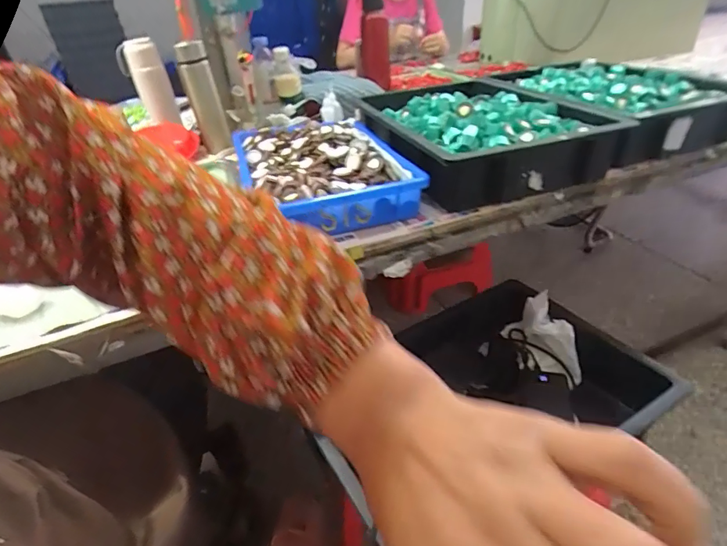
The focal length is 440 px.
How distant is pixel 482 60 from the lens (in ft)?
5.907

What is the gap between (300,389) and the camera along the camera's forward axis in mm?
214

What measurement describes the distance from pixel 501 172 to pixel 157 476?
1.994 ft

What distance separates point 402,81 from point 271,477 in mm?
1271

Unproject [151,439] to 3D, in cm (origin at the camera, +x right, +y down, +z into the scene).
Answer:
(-25.8, 20.3, 54.0)

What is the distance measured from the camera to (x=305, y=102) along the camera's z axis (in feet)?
3.490

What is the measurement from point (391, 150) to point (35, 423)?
606 mm

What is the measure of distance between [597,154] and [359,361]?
64.0 centimetres

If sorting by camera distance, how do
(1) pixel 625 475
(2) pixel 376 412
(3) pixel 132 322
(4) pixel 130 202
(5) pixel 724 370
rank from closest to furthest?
(1) pixel 625 475
(2) pixel 376 412
(4) pixel 130 202
(3) pixel 132 322
(5) pixel 724 370

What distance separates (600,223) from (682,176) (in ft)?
4.660

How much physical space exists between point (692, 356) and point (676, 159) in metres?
0.890

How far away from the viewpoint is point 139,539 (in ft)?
1.568

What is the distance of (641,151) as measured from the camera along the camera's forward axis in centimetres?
74.0

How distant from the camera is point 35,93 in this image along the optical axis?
0.233 metres

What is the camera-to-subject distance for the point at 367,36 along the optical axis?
3.733ft

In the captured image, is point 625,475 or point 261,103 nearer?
point 625,475

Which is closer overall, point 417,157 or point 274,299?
point 274,299

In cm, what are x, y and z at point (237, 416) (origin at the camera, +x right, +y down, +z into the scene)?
(-35.6, 40.7, 125.3)

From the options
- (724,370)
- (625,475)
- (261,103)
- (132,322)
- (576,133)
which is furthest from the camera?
(724,370)

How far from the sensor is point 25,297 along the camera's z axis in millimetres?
563

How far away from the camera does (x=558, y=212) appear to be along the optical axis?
749 mm

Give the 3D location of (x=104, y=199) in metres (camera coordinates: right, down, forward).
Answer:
(-0.131, -0.037, 0.225)

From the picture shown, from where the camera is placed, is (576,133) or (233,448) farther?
(233,448)
